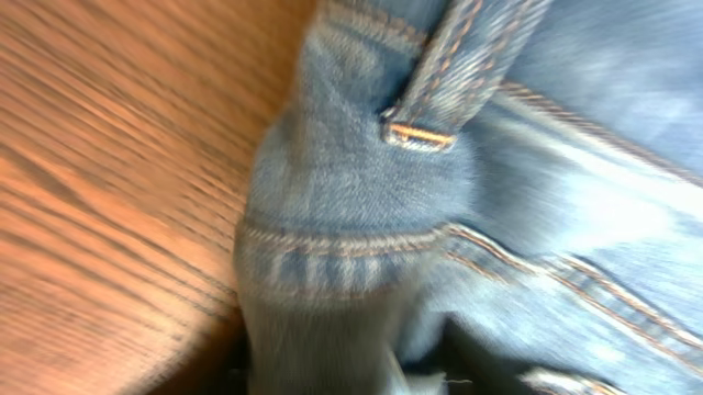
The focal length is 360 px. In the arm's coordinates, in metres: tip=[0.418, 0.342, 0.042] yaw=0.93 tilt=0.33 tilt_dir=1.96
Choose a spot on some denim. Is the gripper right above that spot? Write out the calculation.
Denim: at (477, 192)
Spot straight below the gripper: (328, 259)
Offset right in the picture ≈ 0.063 m
Offset up in the picture ≈ 0.027 m
Picture right, in the arm's axes = (cos(yaw), sin(yaw)) = (cos(0.93), sin(0.93)) = (0.598, 0.802)
Picture up, in the arm's axes = (-sin(yaw), cos(yaw)) = (-0.802, 0.598)
Move = offset right · picture right + offset up · picture up = 0.063 · (0.598, 0.802) + 0.027 · (-0.802, 0.598) = (0.016, 0.067) m
New position = tip + move = (0.418, 0.342) + (0.016, 0.067) = (0.434, 0.409) m
Distance to move = √(0.016² + 0.067²) = 0.069 m
Lined up (within 0.02 m)? 0.069 ≥ 0.02, so no
